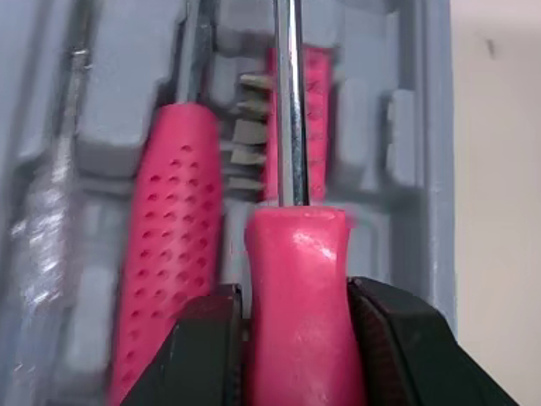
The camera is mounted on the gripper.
What distance separates point (27, 245) from the pink screwdriver at (292, 323)? No need to be exact. Say it as you would aloud. -> Seven centimetres.
Is the gap between the camera and the pink screwdriver at (292, 323) smaller than 10 centimetres? -> Yep.
i need the depth for point (165, 386)
No need to be exact. Say it as you would aloud. -> Six centimetres.
closer one? point (34, 141) / point (398, 195) -> Point (34, 141).
